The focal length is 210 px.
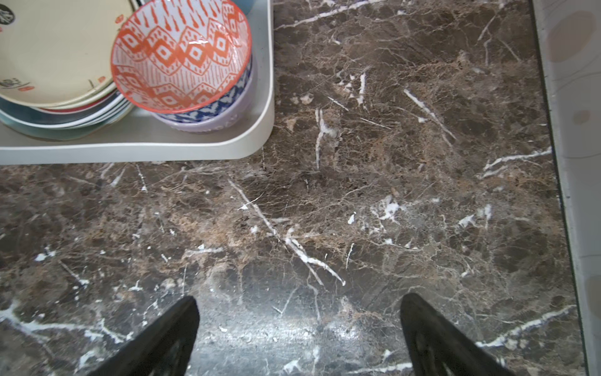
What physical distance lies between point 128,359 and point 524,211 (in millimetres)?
367

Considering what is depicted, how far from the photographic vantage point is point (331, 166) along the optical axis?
25.1 cm

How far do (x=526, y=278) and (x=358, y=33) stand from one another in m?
0.34

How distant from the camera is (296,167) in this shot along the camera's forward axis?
25.0 cm

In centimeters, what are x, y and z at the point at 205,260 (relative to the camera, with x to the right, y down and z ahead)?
(-10.6, 7.7, 23.4)

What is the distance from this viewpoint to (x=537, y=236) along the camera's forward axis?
245mm

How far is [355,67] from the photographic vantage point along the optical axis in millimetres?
267

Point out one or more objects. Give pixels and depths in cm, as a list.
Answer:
- small cream plate (55, 49): 22.5 cm
- lavender bowl (224, 119): 18.9 cm
- red-patterned bowl (182, 55): 21.1 cm

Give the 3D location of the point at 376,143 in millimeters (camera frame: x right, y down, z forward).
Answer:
(92, -48, 255)

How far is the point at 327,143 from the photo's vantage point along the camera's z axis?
25.4 centimetres

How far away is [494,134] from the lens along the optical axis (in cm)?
25.9

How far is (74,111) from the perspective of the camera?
0.21m

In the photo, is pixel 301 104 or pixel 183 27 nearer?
pixel 183 27

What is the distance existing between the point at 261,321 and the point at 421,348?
0.19m

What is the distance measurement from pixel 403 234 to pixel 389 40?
0.23 meters

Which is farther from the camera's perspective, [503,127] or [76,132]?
[503,127]

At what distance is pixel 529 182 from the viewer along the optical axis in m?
0.25

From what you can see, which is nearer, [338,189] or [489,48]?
[338,189]
